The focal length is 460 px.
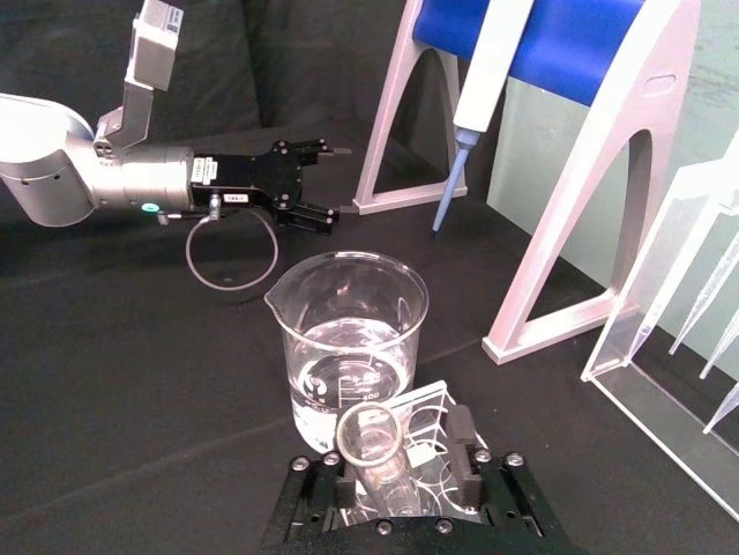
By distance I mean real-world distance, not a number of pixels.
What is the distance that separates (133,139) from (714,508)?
1.604 feet

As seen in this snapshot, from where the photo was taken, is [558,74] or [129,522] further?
[558,74]

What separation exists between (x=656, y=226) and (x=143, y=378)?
0.40m

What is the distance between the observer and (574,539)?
0.918 feet

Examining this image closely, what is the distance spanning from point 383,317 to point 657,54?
9.19 inches

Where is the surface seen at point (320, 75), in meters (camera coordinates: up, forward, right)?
(0.374, 0.836, -0.089)

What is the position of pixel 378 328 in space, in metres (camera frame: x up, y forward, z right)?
(-0.035, 0.320, 0.007)

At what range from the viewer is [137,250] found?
515 millimetres

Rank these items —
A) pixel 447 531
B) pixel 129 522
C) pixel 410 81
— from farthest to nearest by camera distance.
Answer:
pixel 410 81, pixel 129 522, pixel 447 531

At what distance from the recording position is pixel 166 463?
315 mm

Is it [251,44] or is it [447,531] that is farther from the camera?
[251,44]

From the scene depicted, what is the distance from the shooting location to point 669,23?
0.26 meters

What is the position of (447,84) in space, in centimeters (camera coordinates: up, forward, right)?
(22.9, 53.6, 9.3)

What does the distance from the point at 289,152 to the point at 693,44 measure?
1.049 ft

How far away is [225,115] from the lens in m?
0.80

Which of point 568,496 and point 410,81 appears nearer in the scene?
point 568,496

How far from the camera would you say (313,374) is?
26.4 cm

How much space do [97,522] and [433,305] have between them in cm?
32.1

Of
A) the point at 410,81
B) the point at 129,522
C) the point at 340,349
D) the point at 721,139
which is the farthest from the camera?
the point at 410,81

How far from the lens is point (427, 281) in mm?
491

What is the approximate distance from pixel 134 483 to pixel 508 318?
304 mm

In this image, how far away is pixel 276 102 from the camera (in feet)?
2.75

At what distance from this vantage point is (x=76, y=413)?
344 millimetres
